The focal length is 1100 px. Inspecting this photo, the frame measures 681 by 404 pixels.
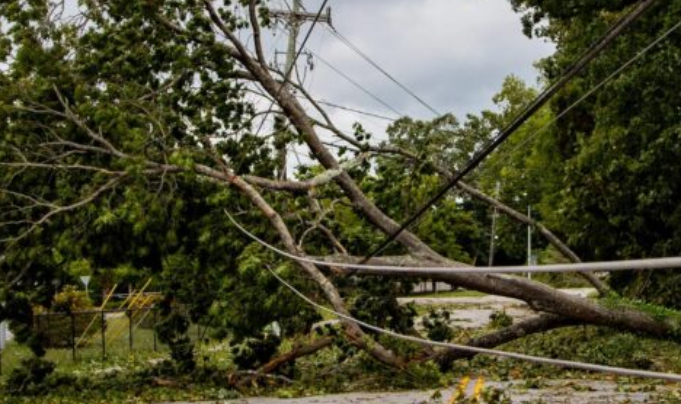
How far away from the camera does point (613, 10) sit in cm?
2548

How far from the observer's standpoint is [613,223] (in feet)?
100

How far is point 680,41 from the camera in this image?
25.1m

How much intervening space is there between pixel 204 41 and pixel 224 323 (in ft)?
17.1

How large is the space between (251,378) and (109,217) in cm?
362

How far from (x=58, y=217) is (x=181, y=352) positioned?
3.39 m

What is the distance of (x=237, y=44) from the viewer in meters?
19.9

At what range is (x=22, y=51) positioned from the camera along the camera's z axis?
1775 cm

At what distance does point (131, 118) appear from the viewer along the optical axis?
1864 centimetres

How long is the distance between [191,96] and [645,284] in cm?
1809

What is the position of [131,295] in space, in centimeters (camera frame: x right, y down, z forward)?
(-457, 205, 2431)

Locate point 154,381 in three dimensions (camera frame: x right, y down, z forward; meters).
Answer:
(-3.25, 3.14, 19.53)

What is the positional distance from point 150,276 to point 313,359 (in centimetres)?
392

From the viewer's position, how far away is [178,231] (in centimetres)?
1844

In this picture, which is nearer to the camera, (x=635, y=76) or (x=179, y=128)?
(x=179, y=128)

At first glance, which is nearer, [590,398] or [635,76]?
[590,398]

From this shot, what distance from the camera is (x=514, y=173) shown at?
6405cm

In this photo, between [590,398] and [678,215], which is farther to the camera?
[678,215]

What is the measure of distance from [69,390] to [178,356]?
6.54ft

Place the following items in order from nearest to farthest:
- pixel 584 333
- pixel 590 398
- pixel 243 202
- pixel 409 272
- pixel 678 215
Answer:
pixel 409 272, pixel 590 398, pixel 243 202, pixel 584 333, pixel 678 215

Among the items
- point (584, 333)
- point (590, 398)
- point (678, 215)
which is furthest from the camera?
point (678, 215)

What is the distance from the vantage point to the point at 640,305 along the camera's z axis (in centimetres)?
2197

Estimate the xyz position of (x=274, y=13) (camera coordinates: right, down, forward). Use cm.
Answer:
(-123, -351, 2034)
